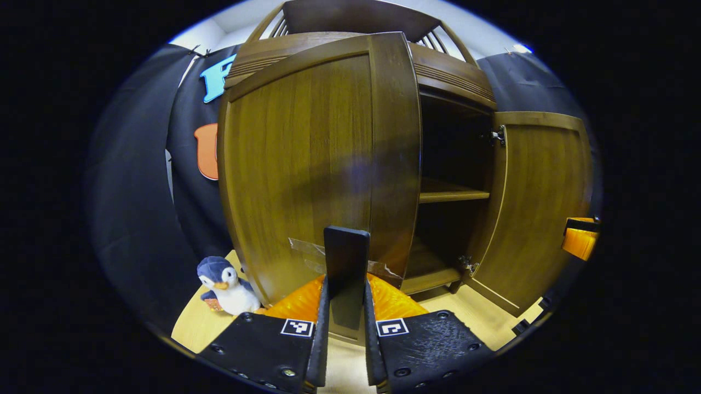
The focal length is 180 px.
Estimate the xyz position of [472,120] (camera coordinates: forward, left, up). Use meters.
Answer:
(0.300, -0.292, 0.212)

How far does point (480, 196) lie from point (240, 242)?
0.450m

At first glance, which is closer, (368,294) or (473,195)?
(368,294)

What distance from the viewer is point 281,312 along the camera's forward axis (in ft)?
0.243

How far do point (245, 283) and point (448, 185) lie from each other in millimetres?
566

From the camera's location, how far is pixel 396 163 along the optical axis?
12.4 cm

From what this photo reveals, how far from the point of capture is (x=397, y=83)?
103mm

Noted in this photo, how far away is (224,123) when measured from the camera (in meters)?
0.171

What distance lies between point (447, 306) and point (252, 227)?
0.531m

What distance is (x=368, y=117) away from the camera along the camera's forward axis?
4.73 inches

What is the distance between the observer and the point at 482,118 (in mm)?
263

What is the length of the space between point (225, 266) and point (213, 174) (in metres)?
0.483

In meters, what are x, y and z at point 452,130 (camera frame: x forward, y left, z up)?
(0.386, -0.282, 0.213)

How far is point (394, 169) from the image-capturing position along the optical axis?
0.412 ft

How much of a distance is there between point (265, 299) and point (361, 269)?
0.313 meters

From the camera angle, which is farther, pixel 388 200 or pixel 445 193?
pixel 445 193

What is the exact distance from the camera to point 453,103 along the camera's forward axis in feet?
0.757

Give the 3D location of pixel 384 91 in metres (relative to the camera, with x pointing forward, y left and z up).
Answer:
(0.109, -0.027, 0.094)

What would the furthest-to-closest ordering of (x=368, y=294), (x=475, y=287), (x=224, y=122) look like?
(x=475, y=287) → (x=224, y=122) → (x=368, y=294)

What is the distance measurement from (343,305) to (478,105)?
421mm

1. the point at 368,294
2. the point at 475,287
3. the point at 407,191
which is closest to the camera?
the point at 368,294

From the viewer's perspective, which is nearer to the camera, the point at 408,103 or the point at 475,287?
the point at 408,103

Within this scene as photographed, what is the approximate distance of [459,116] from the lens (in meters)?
0.321
